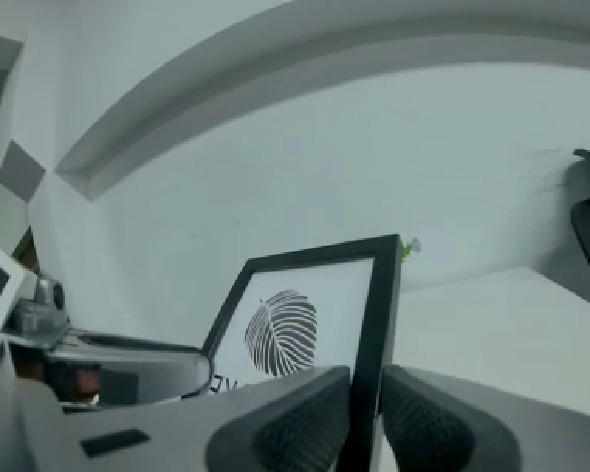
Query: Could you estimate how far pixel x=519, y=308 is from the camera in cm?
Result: 30.2
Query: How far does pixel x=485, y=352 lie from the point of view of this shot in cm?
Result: 25.5
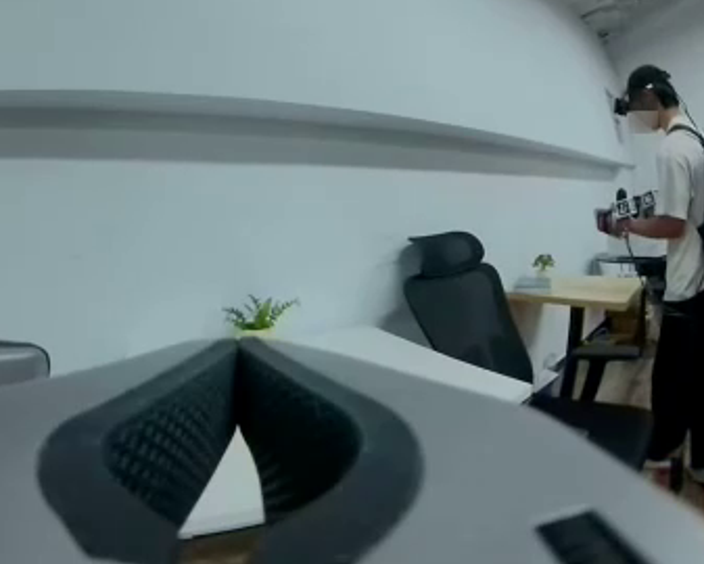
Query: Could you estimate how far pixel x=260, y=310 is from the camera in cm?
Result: 91.5
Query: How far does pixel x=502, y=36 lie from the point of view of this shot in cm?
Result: 150.3
